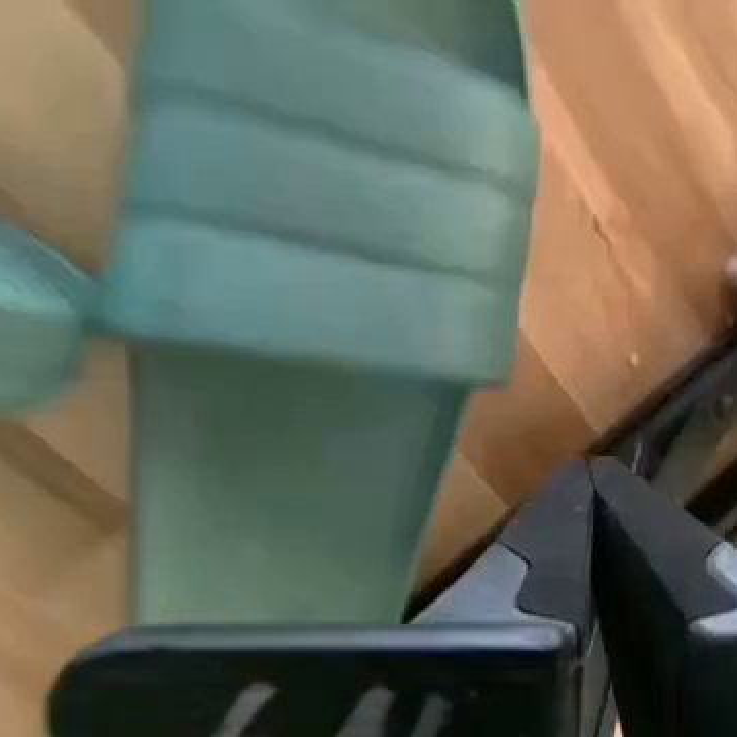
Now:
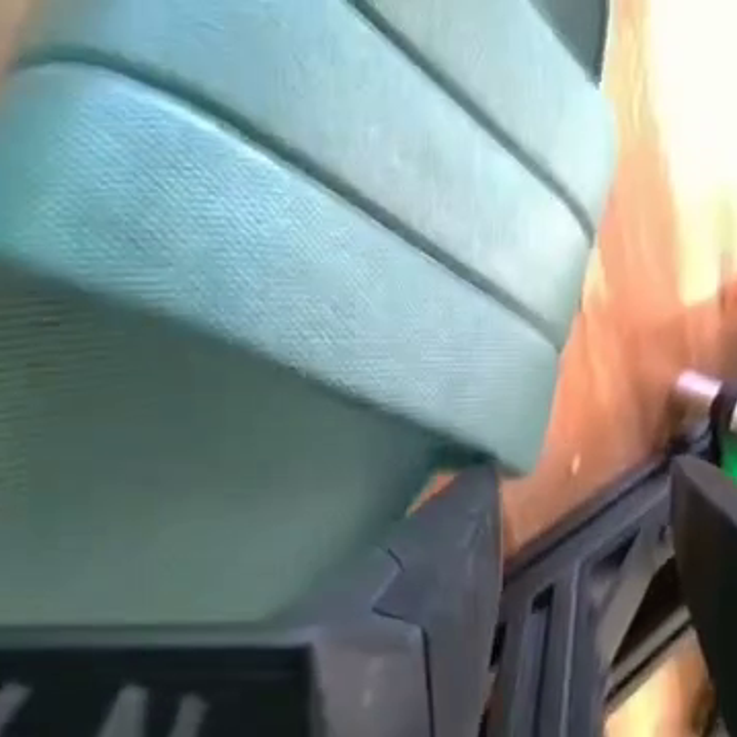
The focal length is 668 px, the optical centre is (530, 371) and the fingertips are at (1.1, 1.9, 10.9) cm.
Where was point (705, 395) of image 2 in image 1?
out of view
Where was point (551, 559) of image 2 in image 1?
[625, 444]
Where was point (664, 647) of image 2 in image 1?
out of view
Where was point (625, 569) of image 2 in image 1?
[674, 447]
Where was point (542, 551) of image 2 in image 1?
[619, 437]
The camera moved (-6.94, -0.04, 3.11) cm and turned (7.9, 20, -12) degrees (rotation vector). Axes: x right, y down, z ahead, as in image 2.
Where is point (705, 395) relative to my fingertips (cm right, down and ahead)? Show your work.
Match in image 1: out of view, so can't triangulate
Depth by eye ≈ 24.1 cm
Right of the camera = (x − centre x) × depth / focal length = (705 − 530) × 24.1 / 668 = 6.3 cm
Down from the camera = (y − centre y) × depth / focal length = (395 − 371) × 24.1 / 668 = 0.9 cm
Offset = (right, down, depth) − fingertips = (6.3, 0.9, 24.1) − (1.1, 1.9, 10.9) = (5.2, -1.0, 13.2) cm
Would closing now pinch that exact spot? no
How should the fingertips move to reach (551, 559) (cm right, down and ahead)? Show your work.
Match in image 1: (625, 444)
Lens distortion: small
With the camera's turn undone = (625, 444) rotated by (-7.9, -20, 12) degrees = (362, 535)
Shift in x = 362 − 551 = -189 px
Pixels from centre = 362 − 530 = -168 px
Depth = (focal length × move right − pixels from centre × move ahead) / shift = (668 × (-6.94) − (-168) × 3.11) / (-189) = (-4635.92 − (-522.48)) / (-189) = -4113.44 / (-189) = 21.8 cm
Right of the camera = (x − centre x) × depth / focal length = (551 − 530) × 21.8 / 668 = 0.7 cm
Down from the camera = (y − centre y) × depth / focal length = (559 − 371) × 21.8 / 668 = 6.1 cm
Offset = (right, down, depth) − fingertips = (0.7, 6.1, 21.8) − (1.1, 1.9, 10.9) = (-0.4, 4.2, 10.9) cm
Would closing now pinch that exact spot? no
